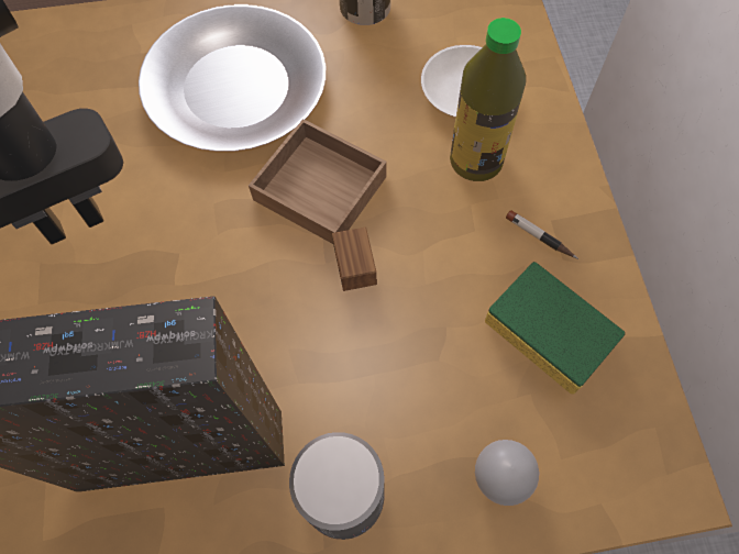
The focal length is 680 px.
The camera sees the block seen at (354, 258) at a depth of 0.692 m.
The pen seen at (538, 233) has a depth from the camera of 0.726 m.
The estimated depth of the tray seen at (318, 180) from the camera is 0.767 m.
